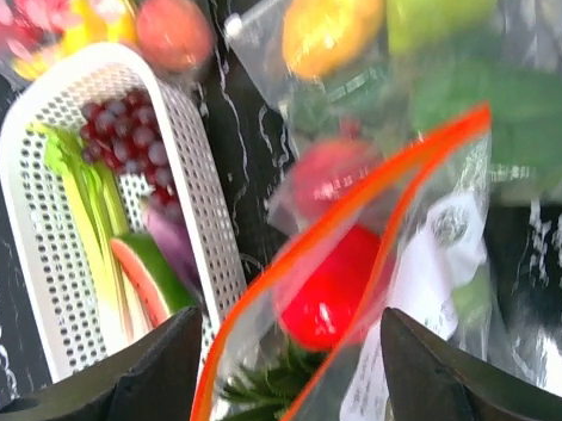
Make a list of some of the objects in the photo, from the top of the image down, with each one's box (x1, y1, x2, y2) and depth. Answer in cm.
red grape bunch: [80, 89, 179, 208]; 42.8 cm
red fruit: [115, 116, 134, 140]; 42.7 cm
red fruit: [79, 124, 95, 142]; 45.8 cm
red fruit: [132, 125, 155, 154]; 41.9 cm
red fruit: [290, 137, 382, 221]; 33.1 cm
red fruit: [272, 224, 393, 352]; 26.3 cm
watermelon slice: [110, 233, 196, 327]; 44.6 cm

